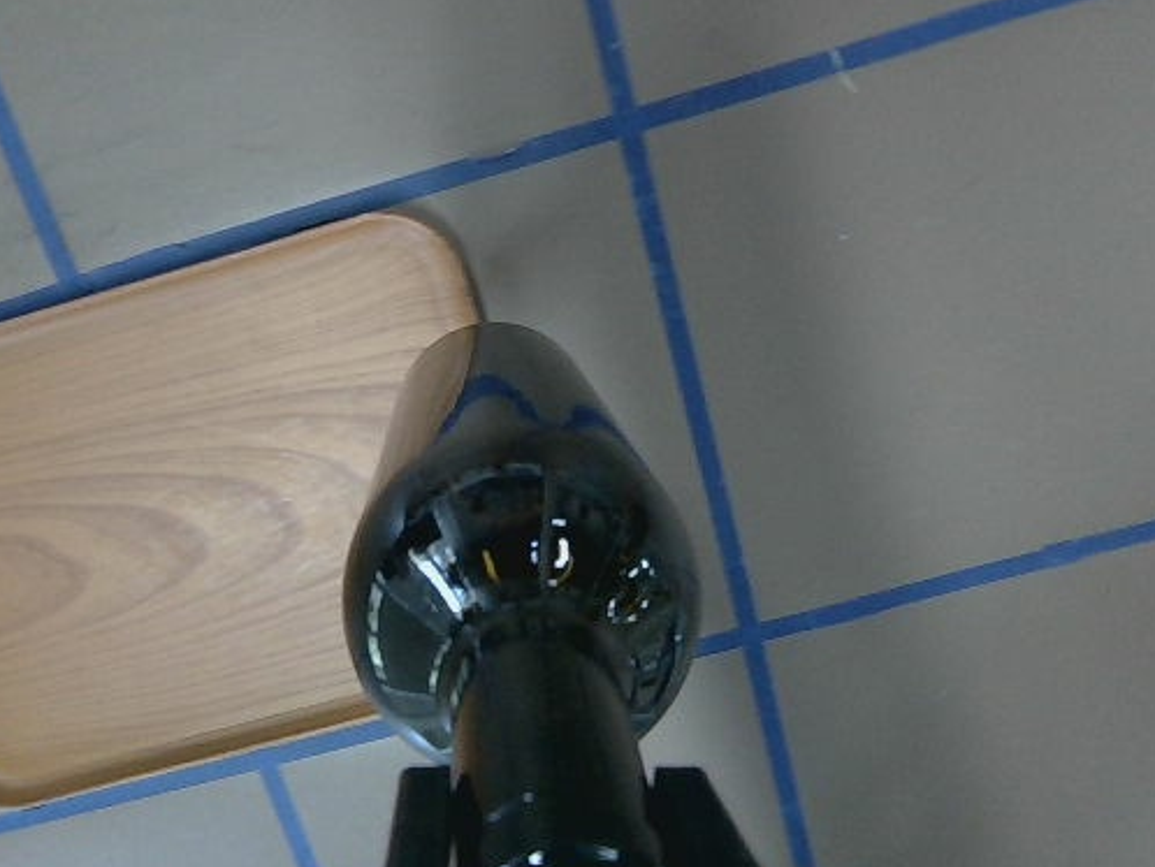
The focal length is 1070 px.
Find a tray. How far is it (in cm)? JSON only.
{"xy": [84, 508], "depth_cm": 48.2}
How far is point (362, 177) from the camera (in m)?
0.44
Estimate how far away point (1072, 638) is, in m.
0.51
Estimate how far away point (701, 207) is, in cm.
44.5
